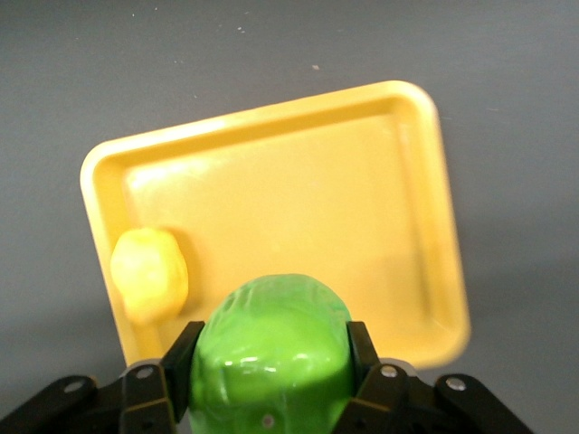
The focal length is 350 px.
the spot at <28, 176> z distance from camera: 14.0 inches
distance from camera to the spot at <438, 281>: 13.1 inches
measured depth of the spot at <276, 96>: 13.4 inches
true distance the spot at <276, 96> to the spot at <441, 92>: 6.2 inches
the spot at <28, 176> ↔ the spot at <407, 282> distance: 15.8 inches
range the spot at <190, 158> to the spot at <64, 224>: 6.0 inches
